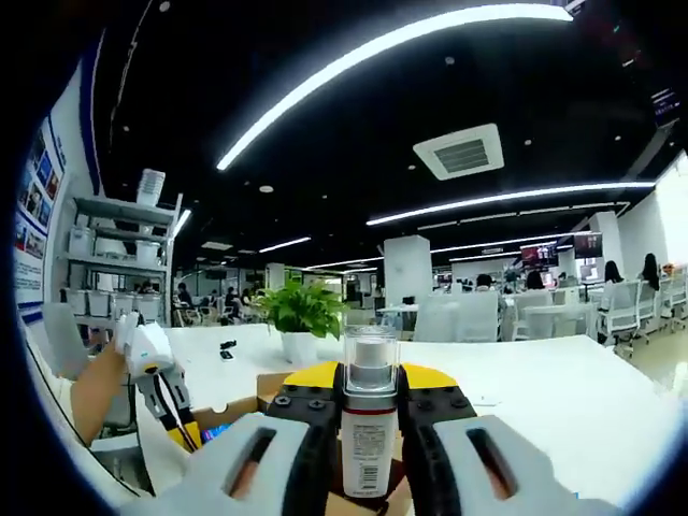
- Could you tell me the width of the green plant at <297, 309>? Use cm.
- That'd be about 17.8 centimetres.
